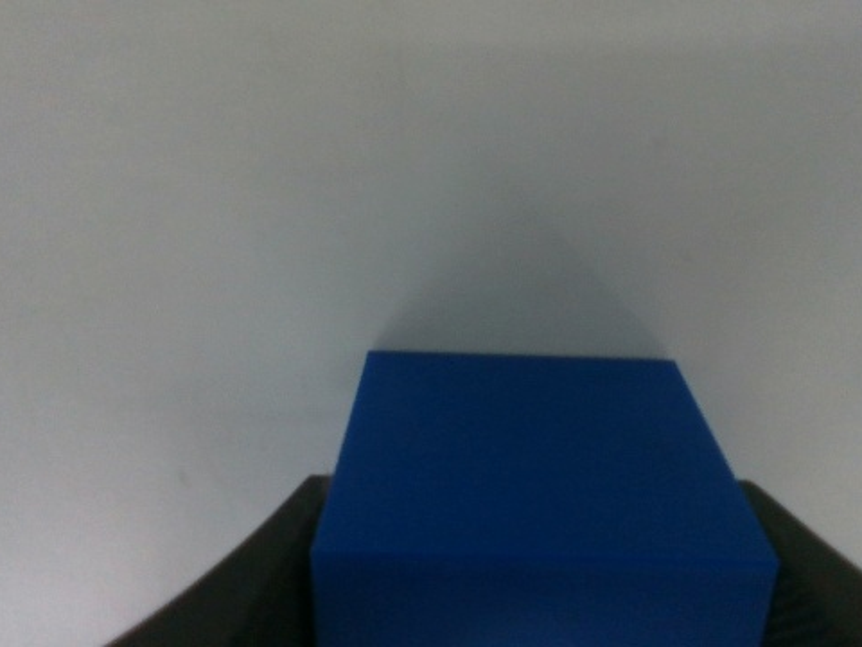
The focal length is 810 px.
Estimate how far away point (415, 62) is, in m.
0.13
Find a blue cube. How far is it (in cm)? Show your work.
Pixel: (537, 522)
Edges: (327, 499), (744, 499)
Apparent size = 744 - 327 = 417 px
True size ≈ 5.4 cm
Distance from the camera = focal length * true size / apparent size = 810 * 5.4 / 417 = 10.5 cm
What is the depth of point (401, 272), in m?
0.14
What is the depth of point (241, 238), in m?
0.14
